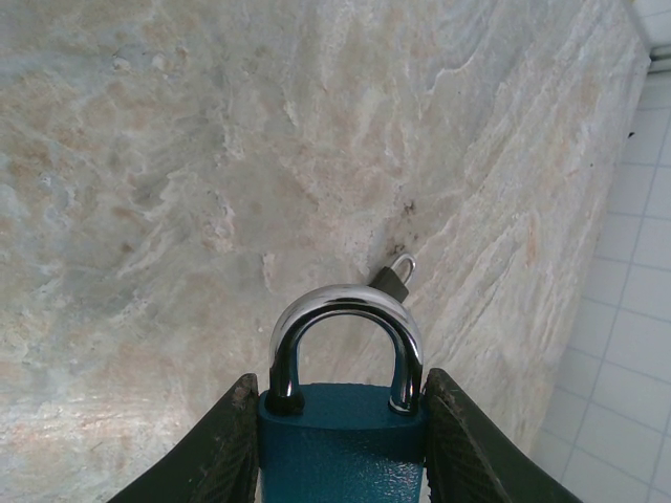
the blue padlock @ x=341, y=441 z distance from camera = 3.3in.
the silver shackle @ x=345, y=302 camera range = 3.4in.
the spot at pixel x=587, y=90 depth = 17.9in.
nearest to cam (the spot at pixel x=635, y=337|the spot at pixel x=384, y=199) = The spot at pixel x=384, y=199.
range delta the spot at pixel x=483, y=256 minus the spot at pixel x=457, y=49 = 3.0in.
the spot at pixel x=125, y=220 distance from lens = 7.7in.
depth to the spot at pixel x=612, y=313 = 23.4in.
